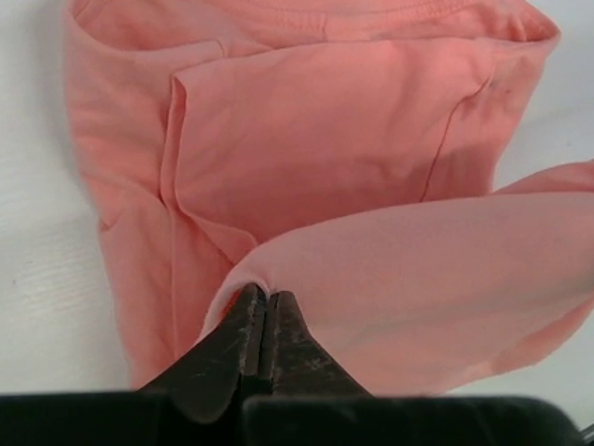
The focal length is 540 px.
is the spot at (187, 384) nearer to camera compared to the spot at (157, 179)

yes

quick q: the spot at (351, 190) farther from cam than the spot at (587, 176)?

yes

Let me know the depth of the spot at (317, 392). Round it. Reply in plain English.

The photo places the spot at (317, 392) at a depth of 8 cm.

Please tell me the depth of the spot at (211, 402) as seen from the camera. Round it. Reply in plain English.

The spot at (211, 402) is at a depth of 7 cm.

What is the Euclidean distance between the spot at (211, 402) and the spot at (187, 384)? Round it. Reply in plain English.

From the spot at (211, 402) to the spot at (187, 384) it is 1 cm.

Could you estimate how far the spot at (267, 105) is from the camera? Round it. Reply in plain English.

The camera is separated from the spot at (267, 105) by 26 cm.

